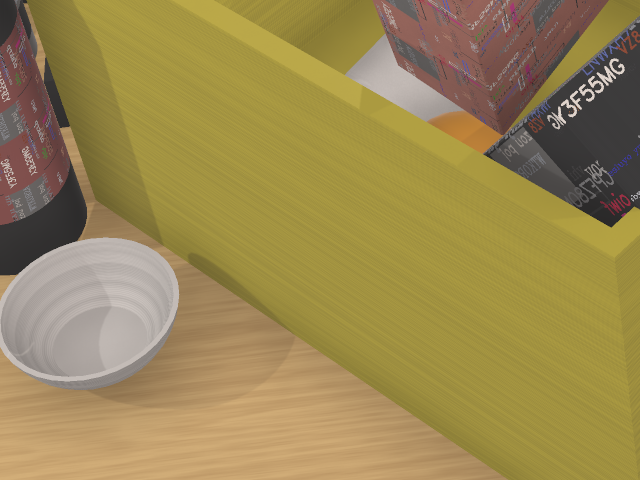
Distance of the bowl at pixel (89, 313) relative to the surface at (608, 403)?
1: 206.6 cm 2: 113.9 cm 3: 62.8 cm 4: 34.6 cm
4

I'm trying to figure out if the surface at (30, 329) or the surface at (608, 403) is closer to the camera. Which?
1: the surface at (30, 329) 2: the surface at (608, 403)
2

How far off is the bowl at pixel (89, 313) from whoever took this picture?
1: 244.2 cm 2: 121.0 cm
2

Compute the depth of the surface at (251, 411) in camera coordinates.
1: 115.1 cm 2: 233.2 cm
1

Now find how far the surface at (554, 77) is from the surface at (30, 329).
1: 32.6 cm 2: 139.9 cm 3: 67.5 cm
1

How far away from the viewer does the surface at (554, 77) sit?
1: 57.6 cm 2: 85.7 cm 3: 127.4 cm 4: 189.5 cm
3

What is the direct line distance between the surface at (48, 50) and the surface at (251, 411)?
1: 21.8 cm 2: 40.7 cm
1

